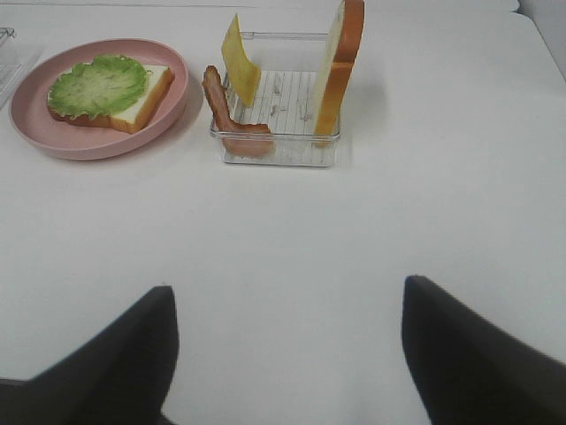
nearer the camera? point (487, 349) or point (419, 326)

Point (487, 349)

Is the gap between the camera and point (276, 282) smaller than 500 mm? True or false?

True

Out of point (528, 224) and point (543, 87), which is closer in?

Point (528, 224)

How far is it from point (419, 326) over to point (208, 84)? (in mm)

376 mm

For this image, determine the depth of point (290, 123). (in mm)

519 mm

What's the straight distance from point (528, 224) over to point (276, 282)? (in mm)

244 mm

